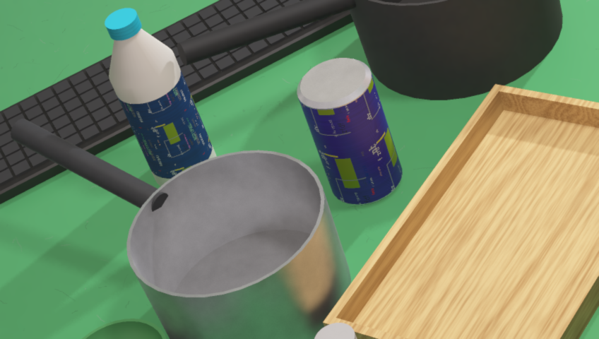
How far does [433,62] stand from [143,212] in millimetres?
310

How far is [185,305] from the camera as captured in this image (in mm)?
1294

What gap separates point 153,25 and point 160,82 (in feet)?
1.01

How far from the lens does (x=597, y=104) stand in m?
1.42

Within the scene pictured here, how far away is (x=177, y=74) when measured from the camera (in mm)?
1479

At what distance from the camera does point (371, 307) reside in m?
1.35

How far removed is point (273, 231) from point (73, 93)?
33.2 centimetres

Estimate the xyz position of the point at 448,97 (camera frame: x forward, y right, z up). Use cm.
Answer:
(152.4, 13.9, 6.7)

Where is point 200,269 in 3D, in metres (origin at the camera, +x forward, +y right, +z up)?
(1.442, -0.088, -0.088)

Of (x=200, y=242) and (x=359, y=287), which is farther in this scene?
(x=200, y=242)

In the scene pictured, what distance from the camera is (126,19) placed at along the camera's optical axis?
4.733 ft

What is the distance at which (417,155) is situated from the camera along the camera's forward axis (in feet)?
4.86

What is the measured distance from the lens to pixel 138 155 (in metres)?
1.59

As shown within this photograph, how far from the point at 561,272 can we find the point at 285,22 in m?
0.35

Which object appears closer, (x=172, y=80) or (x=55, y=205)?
(x=172, y=80)

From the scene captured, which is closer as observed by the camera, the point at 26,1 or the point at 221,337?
the point at 221,337

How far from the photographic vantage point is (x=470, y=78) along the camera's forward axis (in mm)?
1505
